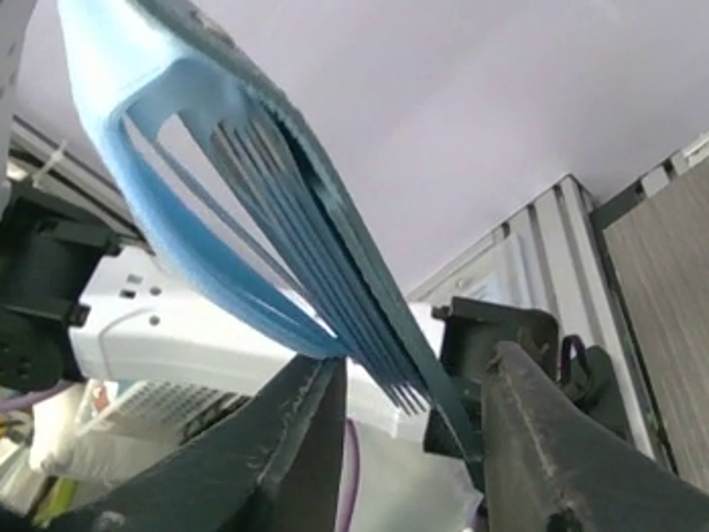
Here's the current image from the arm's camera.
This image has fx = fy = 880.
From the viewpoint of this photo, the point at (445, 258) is 0.831 metres away.
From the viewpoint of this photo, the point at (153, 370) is 0.473 metres away.
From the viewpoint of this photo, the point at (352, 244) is 0.149 metres away.
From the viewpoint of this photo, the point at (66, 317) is 0.464 metres away.
